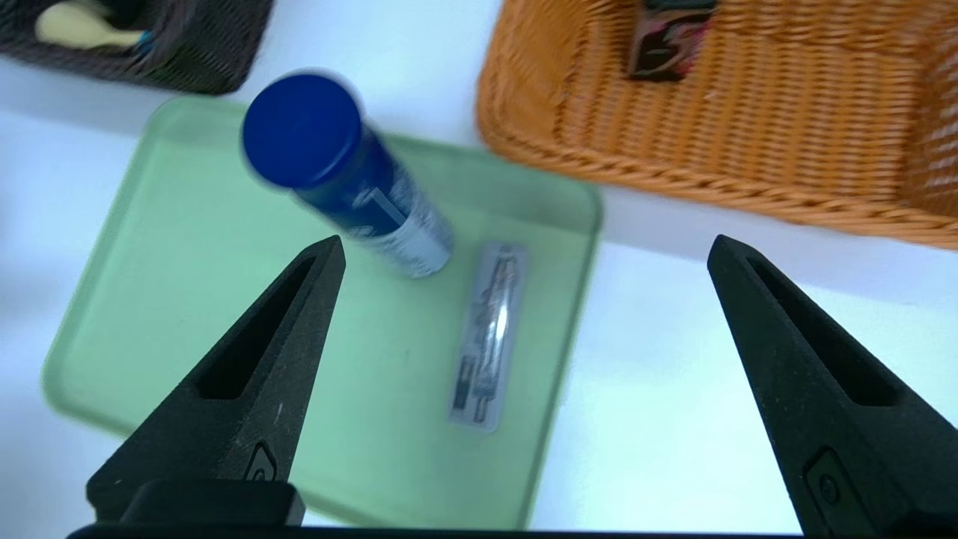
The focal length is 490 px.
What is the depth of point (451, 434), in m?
0.320
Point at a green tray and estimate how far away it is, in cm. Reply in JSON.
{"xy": [394, 469], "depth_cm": 32.1}
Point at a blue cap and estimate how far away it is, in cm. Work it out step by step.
Location: (304, 122)
Opposite edges: (259, 173), (343, 88)
Apparent size = √((343 - 259)² + (173 - 88)²) = 120 px
Actual size ≈ 4.5 cm
Depth = focal length × actual size / apparent size = 490 × 4.5 / 120 = 18.4 cm
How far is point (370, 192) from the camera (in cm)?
20.9
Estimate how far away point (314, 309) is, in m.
0.100
